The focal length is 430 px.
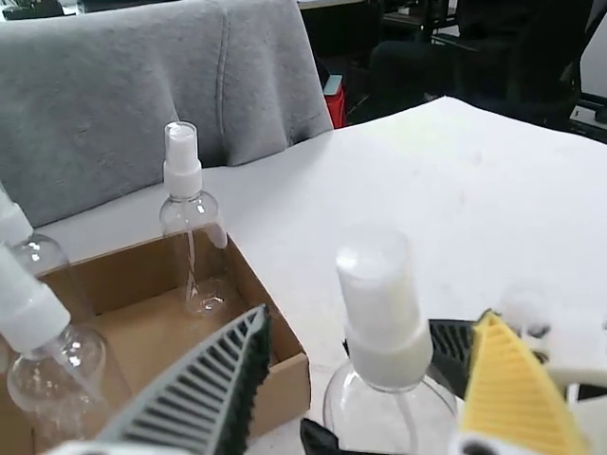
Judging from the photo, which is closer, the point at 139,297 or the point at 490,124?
the point at 139,297

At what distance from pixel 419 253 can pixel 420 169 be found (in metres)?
0.138

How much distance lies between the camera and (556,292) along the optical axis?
0.310 m

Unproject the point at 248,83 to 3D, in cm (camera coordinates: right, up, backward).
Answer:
(-6.1, 15.8, -46.6)

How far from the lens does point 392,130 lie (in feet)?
1.759

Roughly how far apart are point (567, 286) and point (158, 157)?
0.405 m

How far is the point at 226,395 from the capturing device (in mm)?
88

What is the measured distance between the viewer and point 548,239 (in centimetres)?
35.9

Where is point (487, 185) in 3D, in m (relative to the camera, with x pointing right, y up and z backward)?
(0.183, 0.043, -0.428)

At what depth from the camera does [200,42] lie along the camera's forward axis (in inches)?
16.59

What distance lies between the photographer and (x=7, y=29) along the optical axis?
0.349 meters

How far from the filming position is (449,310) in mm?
302

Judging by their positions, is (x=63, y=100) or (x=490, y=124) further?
(x=490, y=124)

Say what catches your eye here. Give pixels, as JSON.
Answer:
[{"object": "bottle", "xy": [384, 321]}]

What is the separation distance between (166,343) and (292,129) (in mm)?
325

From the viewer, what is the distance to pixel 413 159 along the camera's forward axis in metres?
0.473

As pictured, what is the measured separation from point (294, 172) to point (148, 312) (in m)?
0.220

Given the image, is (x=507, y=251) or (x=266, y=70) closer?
(x=507, y=251)
